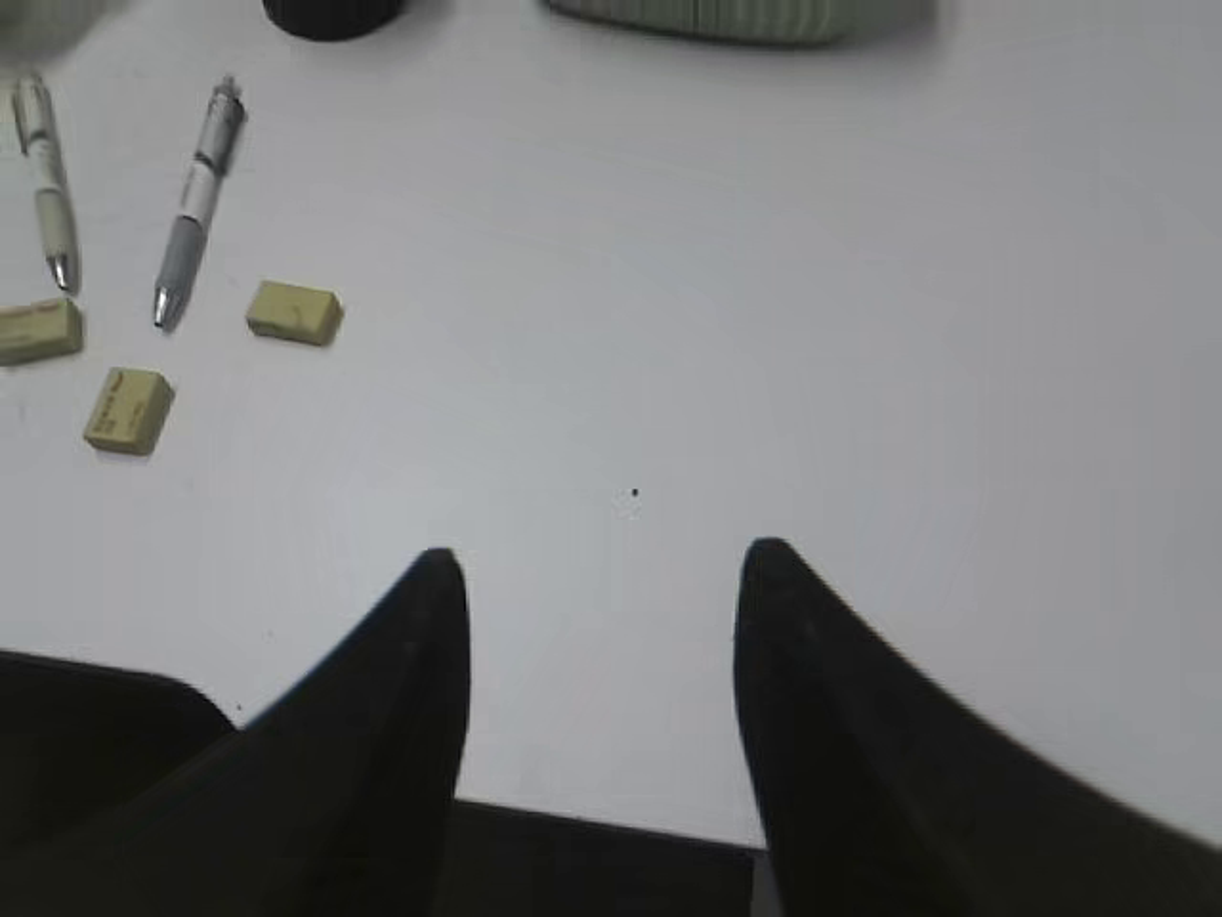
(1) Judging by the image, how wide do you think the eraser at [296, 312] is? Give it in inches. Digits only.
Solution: 0.9
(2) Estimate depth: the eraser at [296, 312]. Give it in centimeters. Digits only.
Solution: 38.5
